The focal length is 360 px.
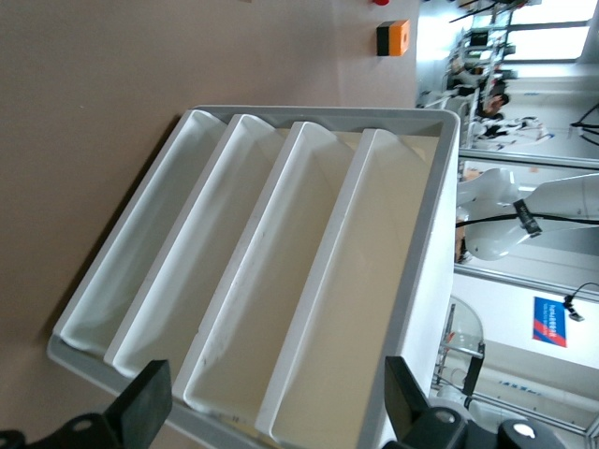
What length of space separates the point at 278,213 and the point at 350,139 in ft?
0.321

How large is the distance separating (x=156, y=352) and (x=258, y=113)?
0.239 meters

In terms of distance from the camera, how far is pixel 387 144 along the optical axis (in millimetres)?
315

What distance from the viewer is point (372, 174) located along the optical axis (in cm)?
32.0

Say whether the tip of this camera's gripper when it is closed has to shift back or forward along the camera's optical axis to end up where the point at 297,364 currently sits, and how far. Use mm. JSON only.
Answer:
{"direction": "forward", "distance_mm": 80}

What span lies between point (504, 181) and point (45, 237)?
889 millimetres

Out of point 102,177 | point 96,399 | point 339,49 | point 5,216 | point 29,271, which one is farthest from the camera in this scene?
point 339,49

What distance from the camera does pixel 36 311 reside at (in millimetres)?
297

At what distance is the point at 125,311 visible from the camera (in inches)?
13.61

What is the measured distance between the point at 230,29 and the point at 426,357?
1.429 ft

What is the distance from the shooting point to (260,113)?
0.358 meters

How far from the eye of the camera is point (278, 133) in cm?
36.4

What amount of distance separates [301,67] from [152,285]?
1.539 ft

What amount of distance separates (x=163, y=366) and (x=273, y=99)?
1.585 ft

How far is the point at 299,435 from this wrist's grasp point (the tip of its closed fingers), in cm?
9.7

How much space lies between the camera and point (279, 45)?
0.543 metres

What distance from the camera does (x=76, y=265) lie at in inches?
12.59

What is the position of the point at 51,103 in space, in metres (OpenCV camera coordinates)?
(-0.196, -0.098, 0.280)

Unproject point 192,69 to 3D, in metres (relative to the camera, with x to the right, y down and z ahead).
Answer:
(-0.123, -0.177, 0.402)

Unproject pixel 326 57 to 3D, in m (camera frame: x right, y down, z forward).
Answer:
(0.045, -0.325, 0.686)

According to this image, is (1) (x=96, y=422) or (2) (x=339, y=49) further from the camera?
(2) (x=339, y=49)

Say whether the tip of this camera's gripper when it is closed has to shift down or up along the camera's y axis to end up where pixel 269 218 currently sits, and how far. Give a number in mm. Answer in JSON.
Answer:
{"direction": "up", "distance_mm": 71}

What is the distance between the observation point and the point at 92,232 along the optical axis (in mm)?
328

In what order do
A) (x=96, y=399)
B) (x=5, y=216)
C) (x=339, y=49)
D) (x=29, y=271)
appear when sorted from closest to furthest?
(x=5, y=216)
(x=29, y=271)
(x=96, y=399)
(x=339, y=49)

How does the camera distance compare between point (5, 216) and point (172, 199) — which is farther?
point (172, 199)

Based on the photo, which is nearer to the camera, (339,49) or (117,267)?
(117,267)

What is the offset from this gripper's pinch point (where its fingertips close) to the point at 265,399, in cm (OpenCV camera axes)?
(-1.4, 4.8, 6.9)
